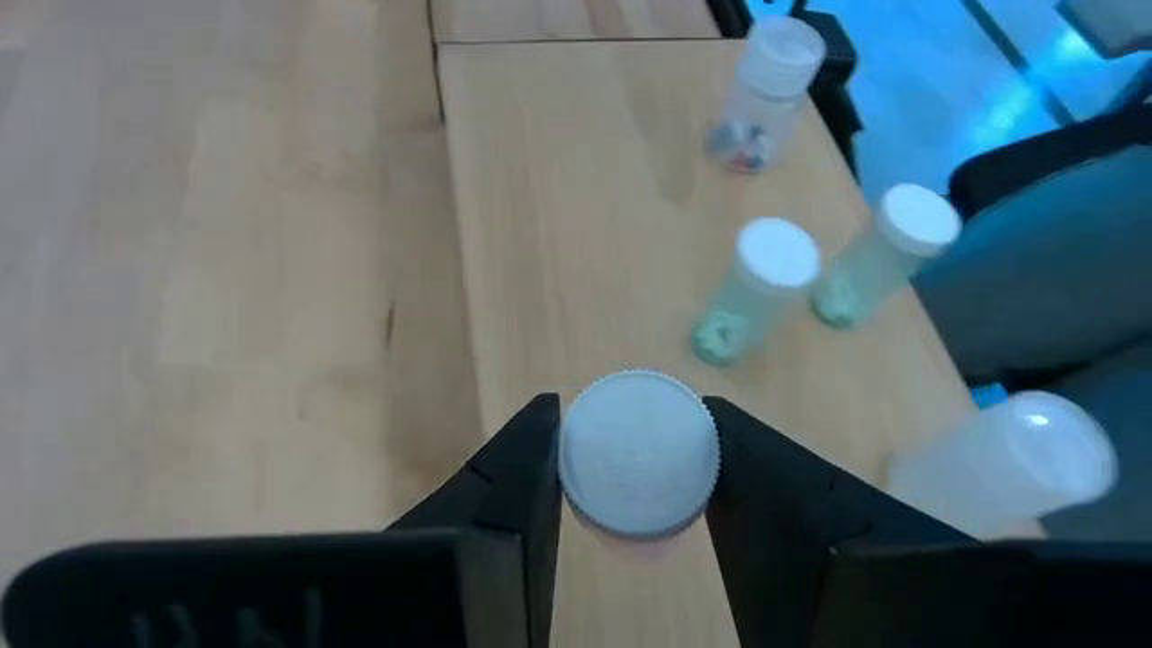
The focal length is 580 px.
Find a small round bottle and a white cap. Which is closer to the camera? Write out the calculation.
Small round bottle: at (785, 47), depth ≈ 23.7 cm
White cap: at (918, 218), depth ≈ 19.8 cm
Compare the depths: 19.8 < 23.7
Closer to the camera: white cap
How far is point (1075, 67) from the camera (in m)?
1.80
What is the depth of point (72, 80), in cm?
31.6
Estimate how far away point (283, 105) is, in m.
0.33
